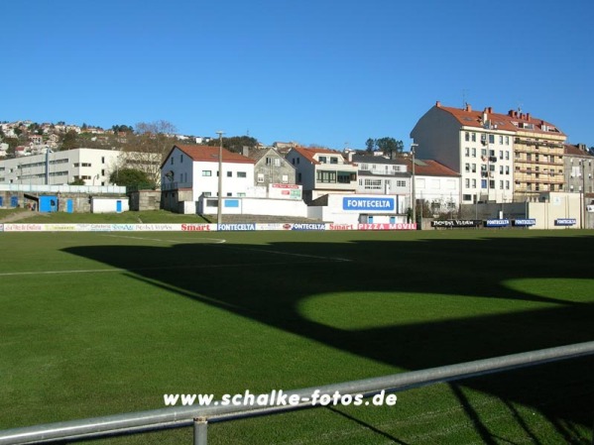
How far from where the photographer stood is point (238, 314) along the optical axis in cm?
1215

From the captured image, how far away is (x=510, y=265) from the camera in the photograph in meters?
24.0

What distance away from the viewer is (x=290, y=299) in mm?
14383

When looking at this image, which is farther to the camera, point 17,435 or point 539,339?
point 539,339

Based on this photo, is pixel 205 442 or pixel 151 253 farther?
pixel 151 253

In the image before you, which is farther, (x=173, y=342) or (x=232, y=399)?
(x=173, y=342)

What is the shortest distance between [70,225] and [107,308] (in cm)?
4965

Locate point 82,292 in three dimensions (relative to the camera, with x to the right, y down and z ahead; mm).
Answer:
(-5668, 1865, 15559)

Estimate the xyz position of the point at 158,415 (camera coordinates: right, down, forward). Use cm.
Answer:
(-63, 88, 267)

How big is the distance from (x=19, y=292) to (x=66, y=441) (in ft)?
43.8

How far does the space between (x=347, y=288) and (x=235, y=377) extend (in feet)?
30.7

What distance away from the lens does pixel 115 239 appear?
145ft

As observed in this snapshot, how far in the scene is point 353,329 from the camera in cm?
1058

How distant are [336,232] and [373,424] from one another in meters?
61.1

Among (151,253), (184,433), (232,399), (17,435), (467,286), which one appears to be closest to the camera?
(17,435)

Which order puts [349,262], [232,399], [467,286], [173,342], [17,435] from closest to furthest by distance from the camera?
[17,435], [232,399], [173,342], [467,286], [349,262]

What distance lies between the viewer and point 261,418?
5.30 m

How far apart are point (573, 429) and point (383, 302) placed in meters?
8.52

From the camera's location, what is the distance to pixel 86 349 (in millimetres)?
9049

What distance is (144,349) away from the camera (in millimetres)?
9056

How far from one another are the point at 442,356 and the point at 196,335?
4.17m

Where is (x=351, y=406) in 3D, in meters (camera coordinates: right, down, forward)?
(0.51, 1.74, 5.54)

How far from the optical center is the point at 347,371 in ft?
24.7
